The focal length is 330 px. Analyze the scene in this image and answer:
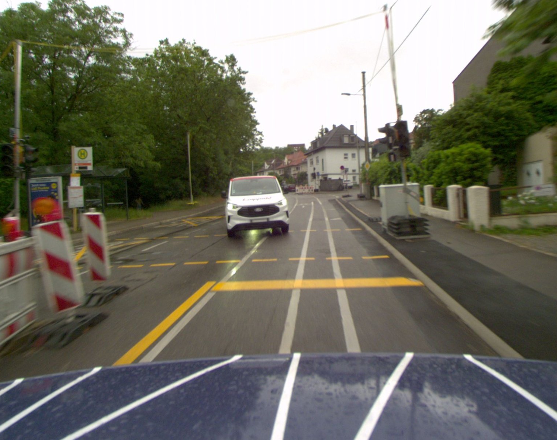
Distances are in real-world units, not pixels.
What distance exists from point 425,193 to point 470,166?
7.48 ft

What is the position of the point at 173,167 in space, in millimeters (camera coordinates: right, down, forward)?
(-10289, -5340, 33462)

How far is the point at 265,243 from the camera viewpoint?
32.3 feet

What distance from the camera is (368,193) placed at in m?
24.1

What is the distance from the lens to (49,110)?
2066 centimetres

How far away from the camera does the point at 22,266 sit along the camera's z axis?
157 inches

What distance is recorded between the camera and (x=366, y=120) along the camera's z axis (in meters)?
23.6

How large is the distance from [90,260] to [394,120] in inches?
278

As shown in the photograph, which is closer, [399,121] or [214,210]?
[399,121]

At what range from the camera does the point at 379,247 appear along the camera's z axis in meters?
8.36

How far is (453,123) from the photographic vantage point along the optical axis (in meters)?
16.2

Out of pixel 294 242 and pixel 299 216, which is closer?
pixel 294 242

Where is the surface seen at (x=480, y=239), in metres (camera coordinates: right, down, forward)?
(5.03, 0.48, 8.04)

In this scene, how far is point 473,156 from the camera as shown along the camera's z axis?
31.0 feet

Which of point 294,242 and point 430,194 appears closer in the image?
point 294,242

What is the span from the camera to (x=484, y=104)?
15613 mm

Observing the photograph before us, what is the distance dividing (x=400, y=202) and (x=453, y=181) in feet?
9.54

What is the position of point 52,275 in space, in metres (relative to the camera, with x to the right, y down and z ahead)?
(-2.51, 0.59, 3.97)

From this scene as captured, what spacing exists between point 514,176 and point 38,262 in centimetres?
2580

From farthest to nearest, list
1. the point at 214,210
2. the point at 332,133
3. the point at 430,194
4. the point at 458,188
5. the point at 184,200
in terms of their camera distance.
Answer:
the point at 332,133, the point at 184,200, the point at 214,210, the point at 430,194, the point at 458,188

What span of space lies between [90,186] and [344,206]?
1843 centimetres

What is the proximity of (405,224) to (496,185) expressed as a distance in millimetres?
18533

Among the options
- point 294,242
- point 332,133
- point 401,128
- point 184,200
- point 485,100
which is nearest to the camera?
point 401,128
